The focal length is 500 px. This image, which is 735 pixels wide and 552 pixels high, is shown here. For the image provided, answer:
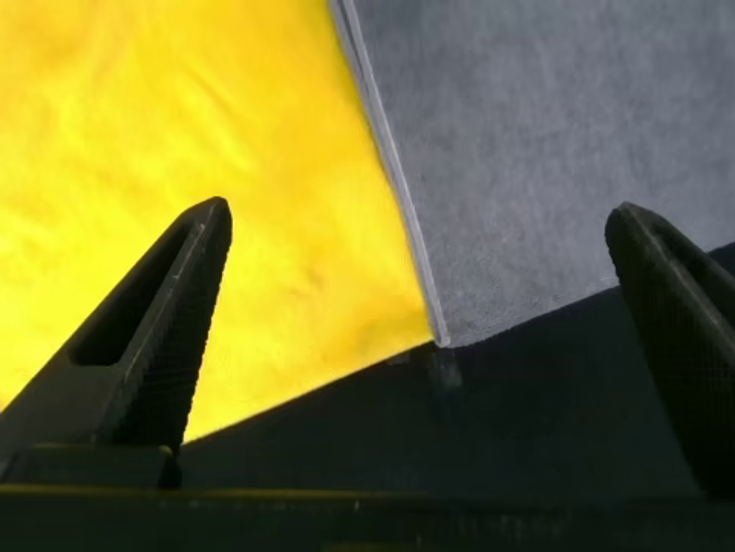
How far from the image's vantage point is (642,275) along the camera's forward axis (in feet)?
0.357

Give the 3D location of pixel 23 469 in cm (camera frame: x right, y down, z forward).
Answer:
(-4.3, 2.4, 6.2)

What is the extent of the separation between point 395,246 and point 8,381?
23.0cm

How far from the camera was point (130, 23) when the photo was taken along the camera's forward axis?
0.938 ft

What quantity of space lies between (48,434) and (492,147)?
0.963 feet

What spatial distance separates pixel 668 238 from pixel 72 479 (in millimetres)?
118

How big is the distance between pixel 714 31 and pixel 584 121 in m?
0.135

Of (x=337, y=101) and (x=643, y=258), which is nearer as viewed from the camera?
(x=643, y=258)

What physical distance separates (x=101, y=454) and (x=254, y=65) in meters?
0.279

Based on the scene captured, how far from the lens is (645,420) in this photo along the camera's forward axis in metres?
0.342

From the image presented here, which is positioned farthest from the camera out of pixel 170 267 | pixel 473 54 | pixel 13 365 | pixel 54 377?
pixel 473 54

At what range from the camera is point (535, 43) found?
32.1 centimetres

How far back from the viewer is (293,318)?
0.974 feet

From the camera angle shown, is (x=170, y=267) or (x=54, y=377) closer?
(x=54, y=377)

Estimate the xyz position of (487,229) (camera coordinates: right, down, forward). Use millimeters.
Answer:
(76, -30, 313)

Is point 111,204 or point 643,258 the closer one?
point 643,258

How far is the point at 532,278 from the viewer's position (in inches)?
12.62

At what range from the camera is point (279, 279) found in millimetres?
297

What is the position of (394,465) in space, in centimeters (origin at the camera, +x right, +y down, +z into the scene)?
(1.7, 11.8, 31.0)

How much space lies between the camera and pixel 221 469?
11.40 inches

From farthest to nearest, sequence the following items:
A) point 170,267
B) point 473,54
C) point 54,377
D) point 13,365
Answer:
point 473,54
point 13,365
point 170,267
point 54,377

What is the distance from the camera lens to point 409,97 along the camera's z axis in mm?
302

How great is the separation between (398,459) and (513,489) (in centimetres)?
8.1
